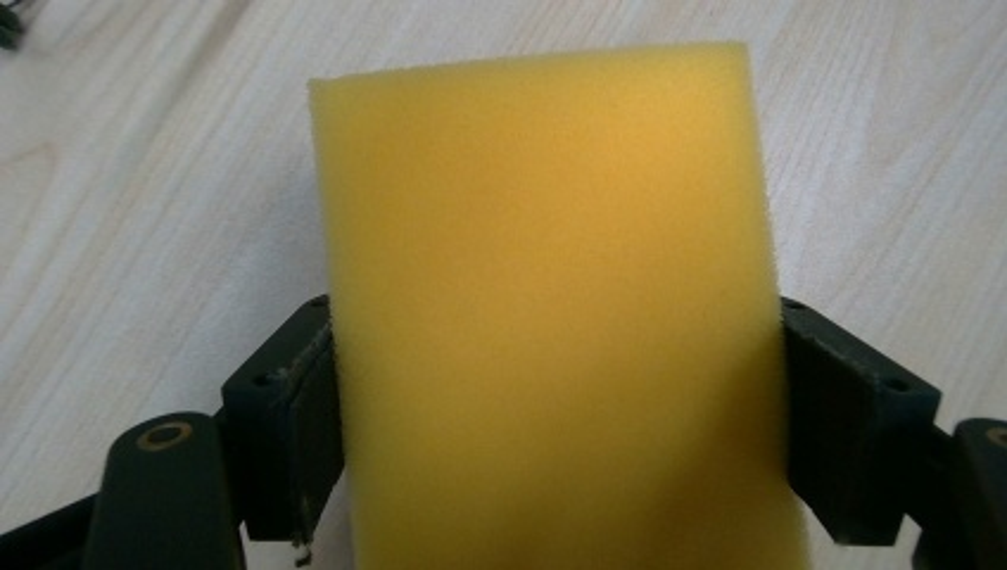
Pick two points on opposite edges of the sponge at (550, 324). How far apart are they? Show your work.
Actual size ≈ 6.8 cm
Edge pixels: (337, 345), (777, 302)
Apparent size = sqrt((777 - 337)^2 + (345 - 302)^2) = 442 px
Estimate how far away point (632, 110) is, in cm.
7.0
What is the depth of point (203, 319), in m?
0.114
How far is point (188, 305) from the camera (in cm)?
11.4
